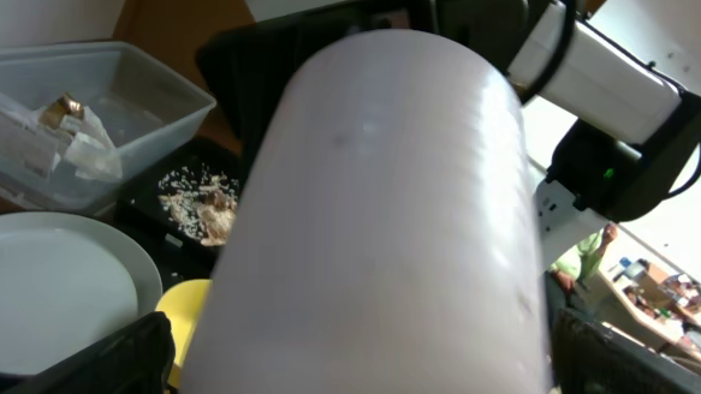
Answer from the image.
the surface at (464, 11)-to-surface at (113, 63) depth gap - 458 mm
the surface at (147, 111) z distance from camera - 727 mm
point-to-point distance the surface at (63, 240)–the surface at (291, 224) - 480 mm
